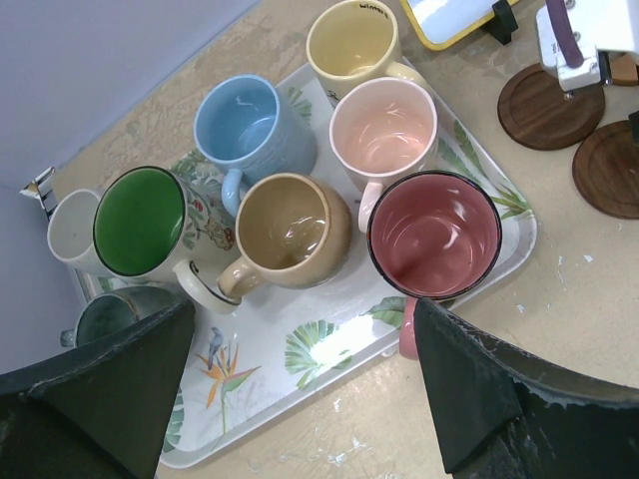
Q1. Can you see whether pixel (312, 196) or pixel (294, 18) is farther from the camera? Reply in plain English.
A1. Pixel (294, 18) is farther.

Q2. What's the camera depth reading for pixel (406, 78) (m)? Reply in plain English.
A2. 0.323 meters from the camera.

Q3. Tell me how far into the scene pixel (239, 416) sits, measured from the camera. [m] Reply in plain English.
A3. 0.396 meters from the camera.

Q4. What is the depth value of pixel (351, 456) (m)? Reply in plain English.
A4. About 0.361 meters.

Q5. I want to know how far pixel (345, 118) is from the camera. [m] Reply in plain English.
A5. It's about 0.336 meters away.

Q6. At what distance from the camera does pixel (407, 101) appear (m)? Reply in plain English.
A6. Approximately 0.327 meters.

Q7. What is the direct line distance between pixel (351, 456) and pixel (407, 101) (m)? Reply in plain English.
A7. Looks like 0.324 meters.

